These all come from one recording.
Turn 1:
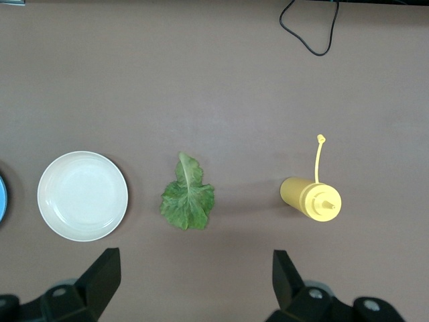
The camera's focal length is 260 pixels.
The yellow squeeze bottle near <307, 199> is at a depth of 42.3 centimeters.
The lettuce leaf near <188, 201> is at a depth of 56.5 centimeters.
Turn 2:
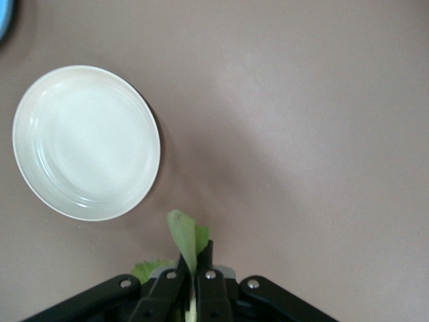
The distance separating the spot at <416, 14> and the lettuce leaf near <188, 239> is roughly 35.8 centimeters.
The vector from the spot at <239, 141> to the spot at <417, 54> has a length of 23.2 centimeters.
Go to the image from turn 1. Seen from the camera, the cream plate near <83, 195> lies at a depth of 58.0 centimeters.
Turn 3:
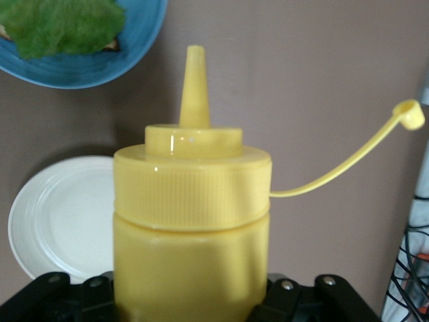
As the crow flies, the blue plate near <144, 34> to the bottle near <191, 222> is 24.4 centimeters.
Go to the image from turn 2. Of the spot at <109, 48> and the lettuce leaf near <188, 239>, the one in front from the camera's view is the lettuce leaf near <188, 239>.
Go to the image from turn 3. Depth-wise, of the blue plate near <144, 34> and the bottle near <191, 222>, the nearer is the bottle.
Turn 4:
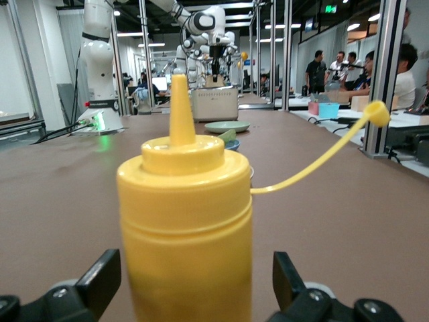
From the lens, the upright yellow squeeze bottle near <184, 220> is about 9.6 centimeters away.
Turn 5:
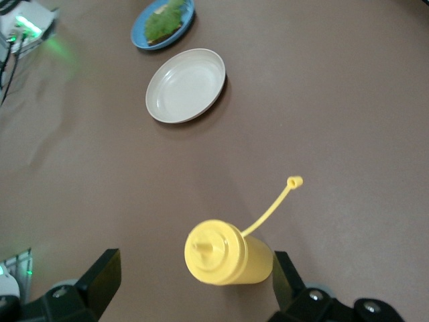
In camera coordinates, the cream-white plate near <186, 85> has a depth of 59.4 centimeters.
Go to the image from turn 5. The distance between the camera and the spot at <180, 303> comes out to 41.1 centimeters.
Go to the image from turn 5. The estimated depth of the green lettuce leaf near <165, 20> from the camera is 68.5 centimeters.
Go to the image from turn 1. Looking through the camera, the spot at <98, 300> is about 12.2 centimeters away.
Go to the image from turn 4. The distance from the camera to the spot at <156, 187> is 9.5 centimeters.
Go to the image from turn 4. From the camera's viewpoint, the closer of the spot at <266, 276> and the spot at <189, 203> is the spot at <189, 203>.
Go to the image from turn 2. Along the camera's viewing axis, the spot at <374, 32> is 30.3 centimeters out.
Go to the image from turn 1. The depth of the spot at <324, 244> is 59.0 centimeters.
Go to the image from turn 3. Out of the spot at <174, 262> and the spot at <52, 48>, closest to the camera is the spot at <174, 262>.
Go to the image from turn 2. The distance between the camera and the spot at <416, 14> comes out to 29.6 centimeters.
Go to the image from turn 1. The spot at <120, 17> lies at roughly 58.1 centimeters from the camera.
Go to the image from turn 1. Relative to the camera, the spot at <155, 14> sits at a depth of 58.1 centimeters.
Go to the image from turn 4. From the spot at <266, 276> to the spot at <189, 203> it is 21.7 centimeters.
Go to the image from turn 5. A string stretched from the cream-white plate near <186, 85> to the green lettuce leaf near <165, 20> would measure 23.0 centimeters.
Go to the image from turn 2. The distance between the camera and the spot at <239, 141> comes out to 33.6 centimeters.
